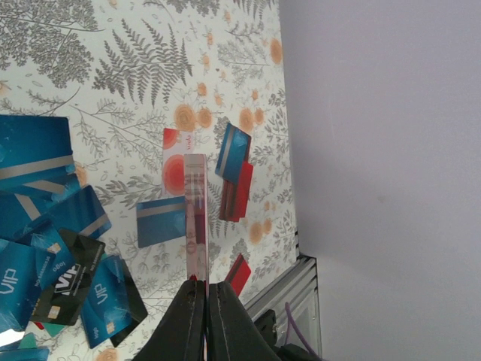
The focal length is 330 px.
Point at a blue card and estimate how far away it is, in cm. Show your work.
Location: (158, 213)
Edges: (158, 200), (164, 240)
Size in the image = √((164 − 158)² + (240 − 200)²) = 40 px
True size ≈ 5.2 cm
Distance from the camera = focal length × true size / size in the image = 330 × 5.2 / 40 = 42.9 cm
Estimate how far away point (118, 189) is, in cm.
36.0
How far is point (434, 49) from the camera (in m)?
0.536
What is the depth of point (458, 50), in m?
0.517
